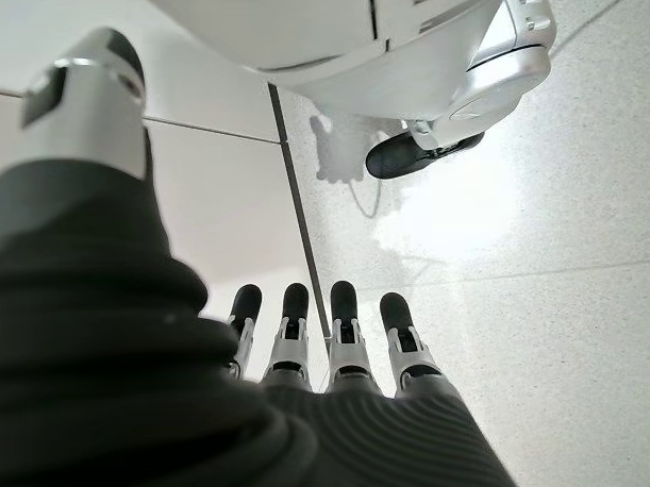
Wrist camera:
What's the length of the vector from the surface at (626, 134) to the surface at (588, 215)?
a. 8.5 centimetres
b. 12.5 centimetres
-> b
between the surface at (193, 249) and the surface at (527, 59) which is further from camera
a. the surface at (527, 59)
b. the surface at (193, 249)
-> b
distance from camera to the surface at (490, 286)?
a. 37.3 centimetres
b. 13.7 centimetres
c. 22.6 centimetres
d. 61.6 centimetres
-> d
